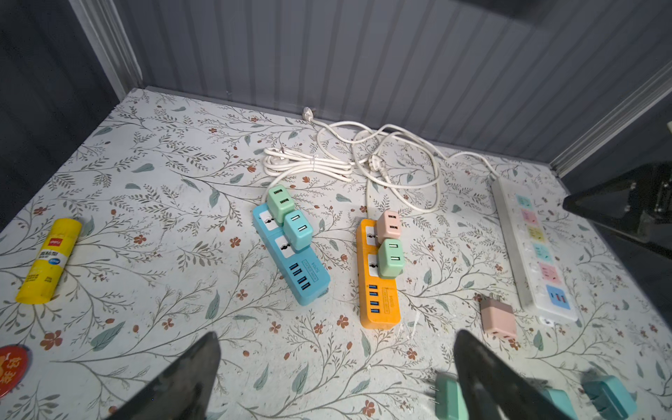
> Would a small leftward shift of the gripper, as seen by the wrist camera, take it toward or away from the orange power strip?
away from
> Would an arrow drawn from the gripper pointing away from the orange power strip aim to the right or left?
left
